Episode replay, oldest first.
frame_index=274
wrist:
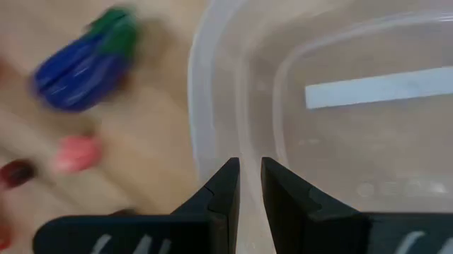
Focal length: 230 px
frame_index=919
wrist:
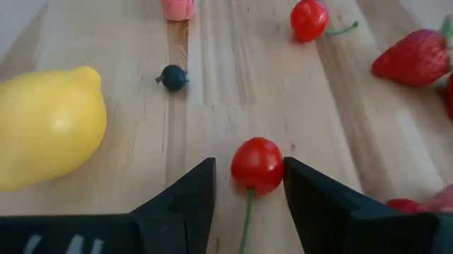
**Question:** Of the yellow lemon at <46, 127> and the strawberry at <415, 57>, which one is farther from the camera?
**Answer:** I'd go with the strawberry.

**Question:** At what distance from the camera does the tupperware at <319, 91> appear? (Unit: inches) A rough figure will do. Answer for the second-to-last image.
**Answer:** Maybe 5in.

